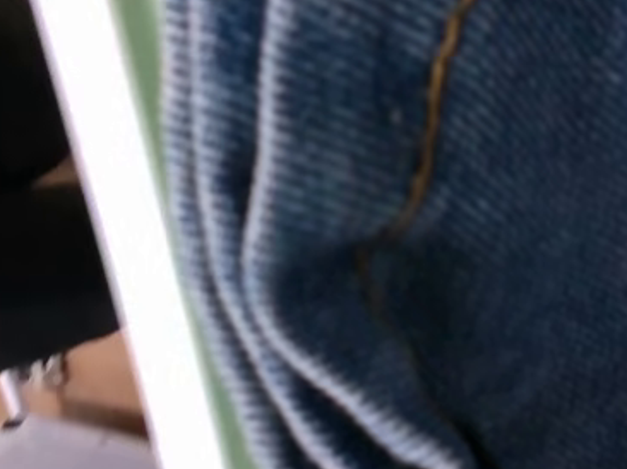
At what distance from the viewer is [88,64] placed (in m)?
0.300

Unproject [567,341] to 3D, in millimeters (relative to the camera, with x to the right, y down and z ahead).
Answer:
(35, 15, 143)

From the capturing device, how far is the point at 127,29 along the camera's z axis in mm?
289

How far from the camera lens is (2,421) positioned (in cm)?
207.4

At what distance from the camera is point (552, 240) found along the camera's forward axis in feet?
0.456

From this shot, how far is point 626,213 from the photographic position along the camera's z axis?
0.474 feet

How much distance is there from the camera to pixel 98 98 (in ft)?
0.992

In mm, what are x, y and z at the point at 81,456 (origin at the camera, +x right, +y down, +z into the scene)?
(-422, 404, 1905)

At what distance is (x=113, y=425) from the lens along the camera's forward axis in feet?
6.508

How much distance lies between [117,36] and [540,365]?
18.7cm

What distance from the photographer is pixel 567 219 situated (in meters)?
0.140

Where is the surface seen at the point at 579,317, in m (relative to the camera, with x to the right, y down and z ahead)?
(0.037, 0.012, 0.143)

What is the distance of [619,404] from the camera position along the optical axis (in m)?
0.147
